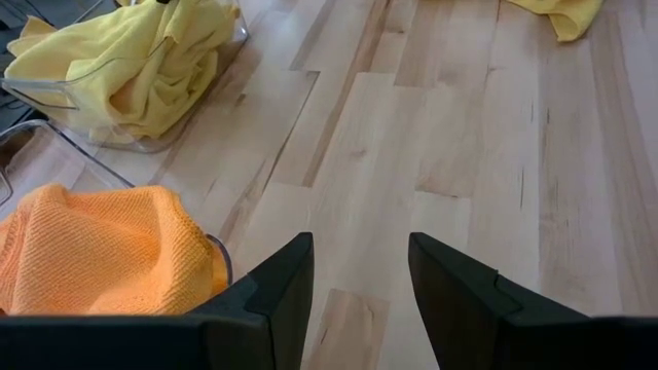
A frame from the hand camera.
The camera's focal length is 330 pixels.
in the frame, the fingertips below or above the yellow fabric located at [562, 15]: below
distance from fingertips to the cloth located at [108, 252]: 14.7 centimetres
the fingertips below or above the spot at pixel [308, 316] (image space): above
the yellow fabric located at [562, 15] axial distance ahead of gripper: 27.6 centimetres
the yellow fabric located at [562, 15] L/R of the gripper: right
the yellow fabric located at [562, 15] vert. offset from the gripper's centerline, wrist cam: up by 10.6 centimetres
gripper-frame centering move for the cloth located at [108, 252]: left by 13.0 centimetres; down by 3.7 centimetres
